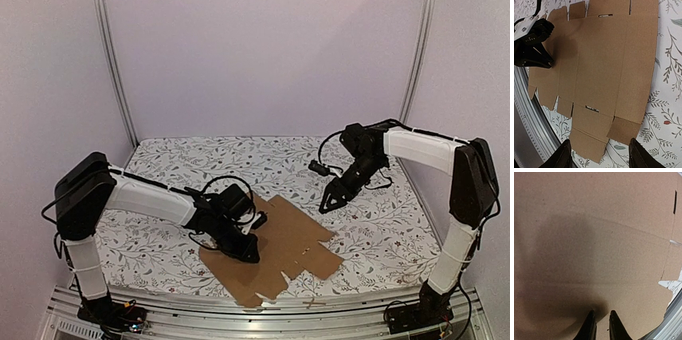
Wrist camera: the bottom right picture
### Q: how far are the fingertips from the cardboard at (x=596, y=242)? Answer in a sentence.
The distance separating the cardboard at (x=596, y=242) from the fingertips is 6 cm.

